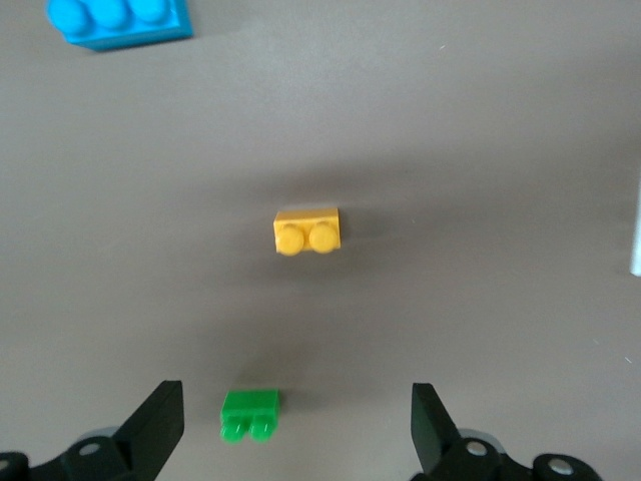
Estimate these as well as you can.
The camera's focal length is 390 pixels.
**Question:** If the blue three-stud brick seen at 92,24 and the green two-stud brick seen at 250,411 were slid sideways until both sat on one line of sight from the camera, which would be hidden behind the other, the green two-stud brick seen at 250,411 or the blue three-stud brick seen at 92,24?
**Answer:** The green two-stud brick

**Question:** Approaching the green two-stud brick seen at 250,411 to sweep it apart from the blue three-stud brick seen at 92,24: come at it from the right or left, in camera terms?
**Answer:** Left

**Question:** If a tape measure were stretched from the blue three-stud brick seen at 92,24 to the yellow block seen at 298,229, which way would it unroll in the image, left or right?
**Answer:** Right

